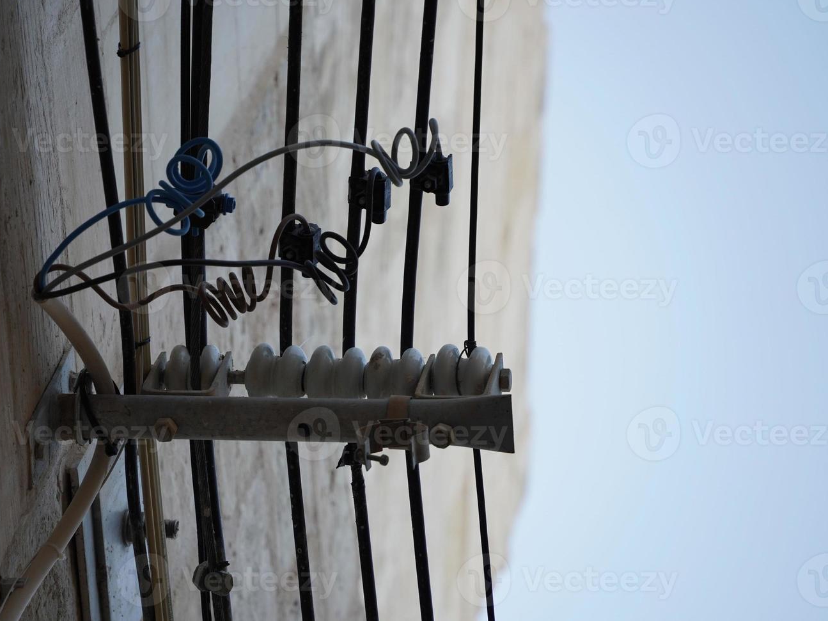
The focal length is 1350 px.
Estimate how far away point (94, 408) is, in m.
1.68
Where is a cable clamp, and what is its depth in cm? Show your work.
Position in the image: (436, 178)
Edges: (436, 204), (438, 142)
Size in pixels = sqrt((438 - 436)**2 + (204 - 142)**2) = 62 px
Physical size ~ 8.5 cm
Distance = focal length * physical size / size in pixels = 1350 * 8.5 / 62 = 185.1 cm
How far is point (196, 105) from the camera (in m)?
1.82
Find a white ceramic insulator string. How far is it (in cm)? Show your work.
Position in the image: (342, 371)
Edges: (167, 371), (489, 374)
Size in pixels = sqrt((489 - 167)**2 + (374 - 371)**2) = 322 px
Physical size ~ 41.1 cm
Distance = focal length * physical size / size in pixels = 1350 * 41.1 / 322 = 172.3 cm
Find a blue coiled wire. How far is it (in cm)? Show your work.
Position in the image: (164, 194)
Edges: (36, 280), (222, 156)
Size in pixels = sqrt((222 - 36)**2 + (280 - 156)**2) = 224 px
Physical size ~ 27.2 cm
Distance = focal length * physical size / size in pixels = 1350 * 27.2 / 224 = 163.9 cm
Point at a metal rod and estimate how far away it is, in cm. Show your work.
Position in the image: (280, 417)
Edges: (58, 417), (509, 421)
Size in pixels = sqrt((509 - 58)**2 + (421 - 417)**2) = 451 px
Physical size ~ 55.4 cm
Distance = focal length * physical size / size in pixels = 1350 * 55.4 / 451 = 165.8 cm
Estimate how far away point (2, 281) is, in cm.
160.6
